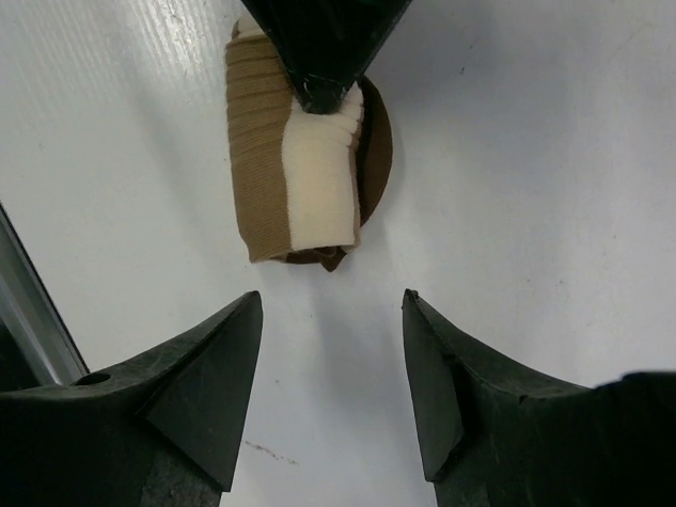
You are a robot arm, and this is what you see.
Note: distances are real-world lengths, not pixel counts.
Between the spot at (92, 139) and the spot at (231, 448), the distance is 15 cm.
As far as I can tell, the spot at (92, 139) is 19 cm from the camera.
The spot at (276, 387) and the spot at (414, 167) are 14 cm apart.
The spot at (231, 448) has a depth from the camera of 11 cm.
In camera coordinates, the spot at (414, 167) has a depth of 19 cm.
